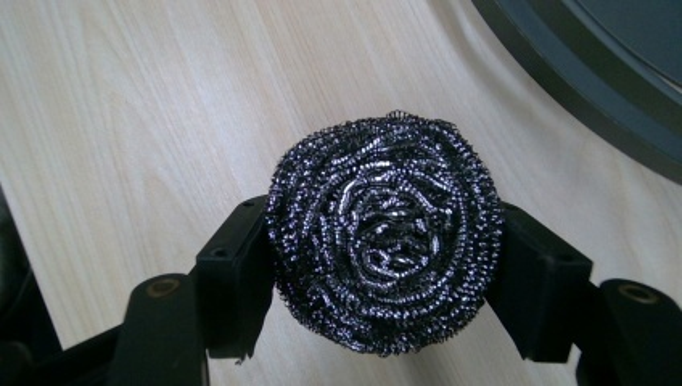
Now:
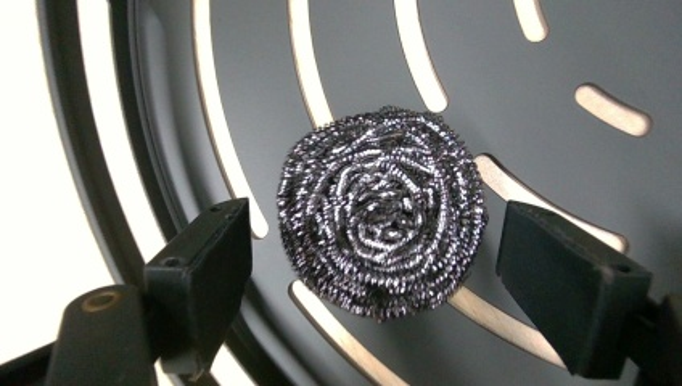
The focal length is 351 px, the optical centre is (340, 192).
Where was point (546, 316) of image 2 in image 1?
on the gripper
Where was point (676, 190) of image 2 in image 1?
out of view
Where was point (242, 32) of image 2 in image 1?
out of view
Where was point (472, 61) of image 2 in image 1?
out of view
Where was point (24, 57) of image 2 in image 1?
out of view
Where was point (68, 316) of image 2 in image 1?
on the gripper
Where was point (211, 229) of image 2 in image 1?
on the gripper
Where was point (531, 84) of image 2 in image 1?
out of view
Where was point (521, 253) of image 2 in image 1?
on the gripper
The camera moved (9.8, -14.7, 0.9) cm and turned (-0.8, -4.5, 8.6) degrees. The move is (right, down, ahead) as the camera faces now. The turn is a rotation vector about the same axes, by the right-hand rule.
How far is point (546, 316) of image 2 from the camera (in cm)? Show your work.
In image 1: it moves with the camera, so can't triangulate
Estimated depth ≈ 7.7 cm
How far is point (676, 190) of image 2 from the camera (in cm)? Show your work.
In image 1: out of view, so can't triangulate
Estimated depth ≈ 11.3 cm
